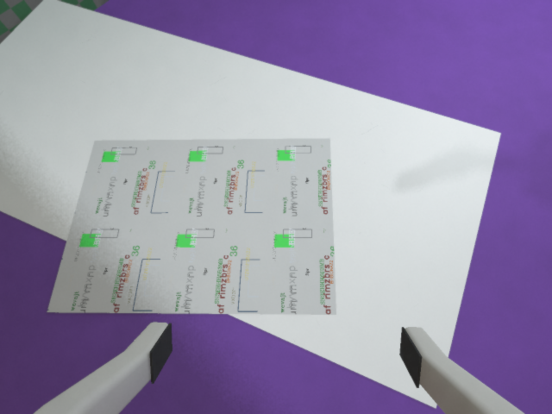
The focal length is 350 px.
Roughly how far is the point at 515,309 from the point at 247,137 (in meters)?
0.347

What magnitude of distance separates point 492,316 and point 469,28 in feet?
1.310

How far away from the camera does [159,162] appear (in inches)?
17.32

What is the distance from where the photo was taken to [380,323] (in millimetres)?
346

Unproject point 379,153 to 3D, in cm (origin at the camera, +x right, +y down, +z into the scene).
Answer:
(12.5, -6.4, 42.2)

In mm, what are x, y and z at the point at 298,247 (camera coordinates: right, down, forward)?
(25, 44, 383)

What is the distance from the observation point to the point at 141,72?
501 millimetres

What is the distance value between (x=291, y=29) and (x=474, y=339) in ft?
1.505

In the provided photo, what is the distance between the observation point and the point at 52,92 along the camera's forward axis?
0.498m

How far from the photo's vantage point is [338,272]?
1.211 ft

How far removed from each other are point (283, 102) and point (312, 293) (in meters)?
0.249

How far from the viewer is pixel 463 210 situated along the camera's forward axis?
38.5 cm

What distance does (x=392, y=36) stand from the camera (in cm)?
49.7

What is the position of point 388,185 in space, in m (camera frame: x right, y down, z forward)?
(0.131, -0.024, 0.404)

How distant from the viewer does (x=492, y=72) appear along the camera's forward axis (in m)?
0.459

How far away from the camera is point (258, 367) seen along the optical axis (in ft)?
1.116
